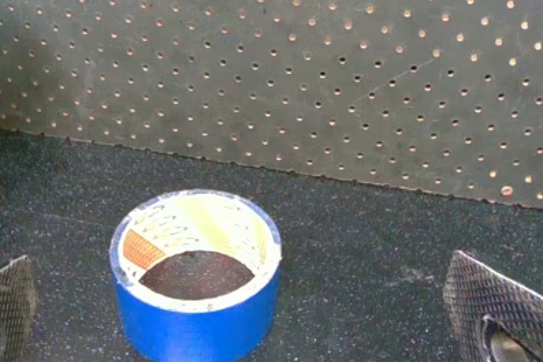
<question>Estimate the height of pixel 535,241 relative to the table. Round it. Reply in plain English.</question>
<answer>Its height is 0 inches.</answer>
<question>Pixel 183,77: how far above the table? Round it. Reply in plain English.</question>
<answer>Its height is 3 inches.</answer>
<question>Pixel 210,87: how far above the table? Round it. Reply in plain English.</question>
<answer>Its height is 3 inches.</answer>
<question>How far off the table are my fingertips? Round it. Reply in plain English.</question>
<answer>The tips are 6 inches up.</answer>
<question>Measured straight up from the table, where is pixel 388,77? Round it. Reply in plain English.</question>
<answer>It's 4 inches up.</answer>
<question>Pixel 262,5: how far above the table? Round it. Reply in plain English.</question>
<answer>It's 5 inches up.</answer>
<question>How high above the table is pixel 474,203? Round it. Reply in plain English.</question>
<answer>Its height is 0 inches.</answer>
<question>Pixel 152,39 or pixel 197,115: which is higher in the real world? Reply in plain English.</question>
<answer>Pixel 152,39 is higher.</answer>
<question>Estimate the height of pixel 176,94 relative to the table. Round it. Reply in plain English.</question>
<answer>Its height is 2 inches.</answer>
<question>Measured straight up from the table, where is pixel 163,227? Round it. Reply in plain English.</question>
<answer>Its height is 1 inch.</answer>
